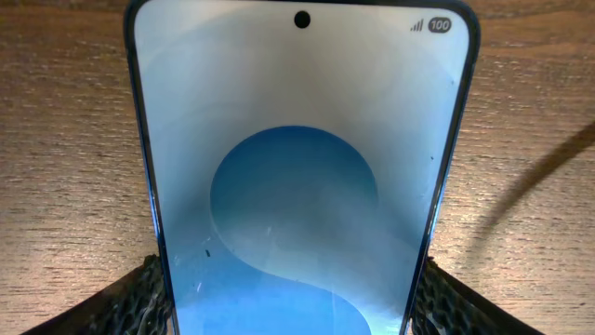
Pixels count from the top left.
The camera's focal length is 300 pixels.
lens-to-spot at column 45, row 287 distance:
10.0 centimetres
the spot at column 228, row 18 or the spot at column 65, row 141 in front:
the spot at column 228, row 18
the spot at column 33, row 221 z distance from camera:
9.0 centimetres
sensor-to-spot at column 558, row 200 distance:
9.1 centimetres
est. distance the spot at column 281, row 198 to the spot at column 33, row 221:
7.8 centimetres
